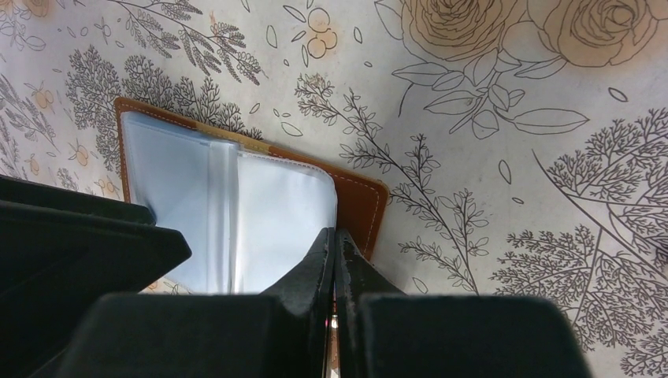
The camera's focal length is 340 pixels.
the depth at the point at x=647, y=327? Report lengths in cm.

11.4 cm

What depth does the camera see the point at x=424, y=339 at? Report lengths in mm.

30 mm

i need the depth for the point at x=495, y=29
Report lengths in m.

0.107 m

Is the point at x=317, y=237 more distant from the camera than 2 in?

yes

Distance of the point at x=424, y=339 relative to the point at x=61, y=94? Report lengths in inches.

10.7 in

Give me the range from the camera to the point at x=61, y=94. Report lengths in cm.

21.6 cm

